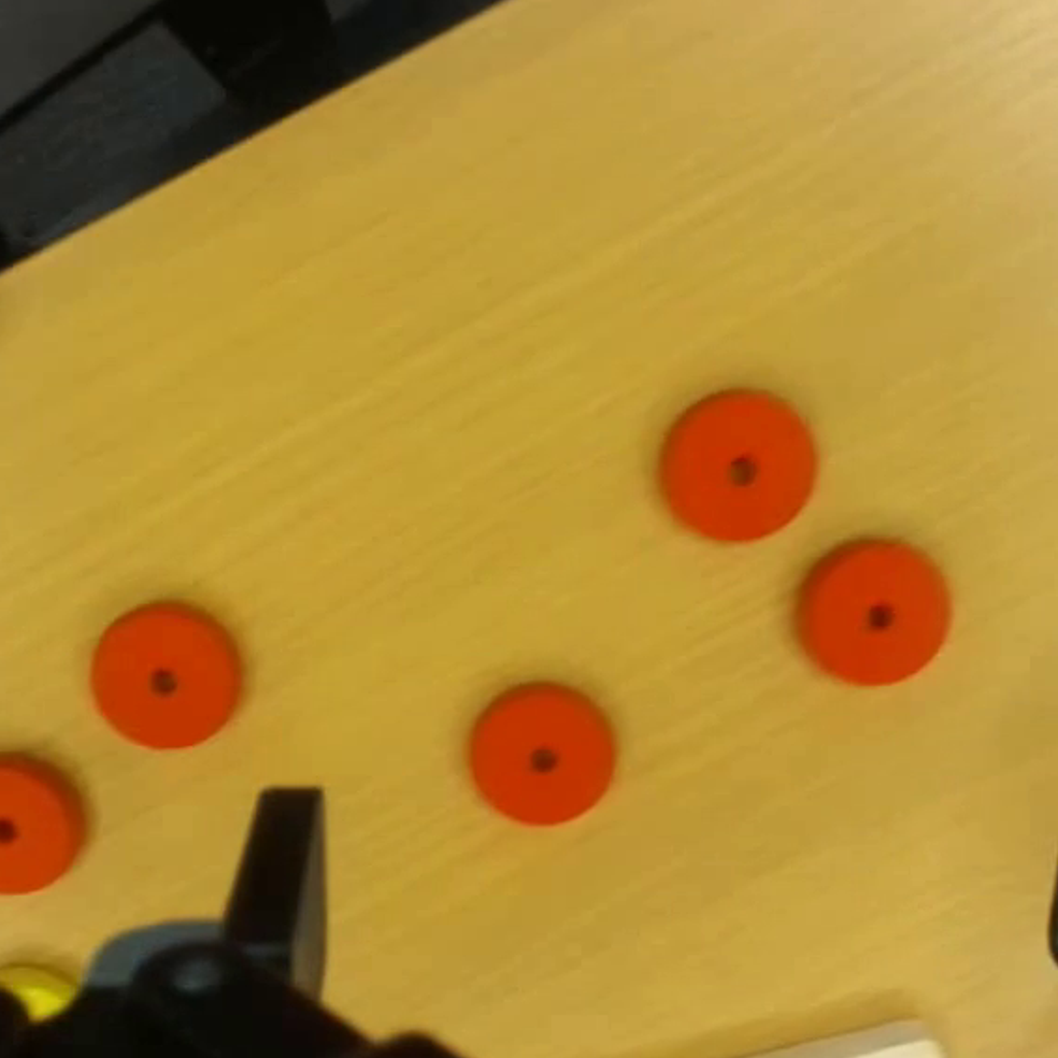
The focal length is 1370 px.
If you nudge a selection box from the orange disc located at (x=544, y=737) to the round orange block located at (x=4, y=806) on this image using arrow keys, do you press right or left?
Left
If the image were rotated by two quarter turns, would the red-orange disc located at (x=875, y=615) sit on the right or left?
Left
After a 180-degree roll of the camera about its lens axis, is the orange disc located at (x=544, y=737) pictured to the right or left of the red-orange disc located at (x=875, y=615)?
Right
